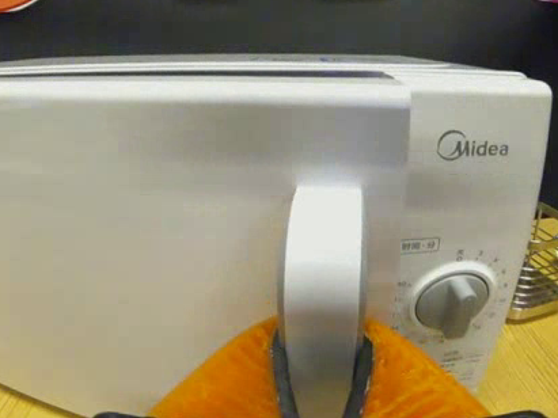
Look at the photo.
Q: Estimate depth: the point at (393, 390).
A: approx. 4.1 inches
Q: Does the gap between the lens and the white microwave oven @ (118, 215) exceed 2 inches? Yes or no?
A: yes
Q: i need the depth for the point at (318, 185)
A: approx. 5.1 inches
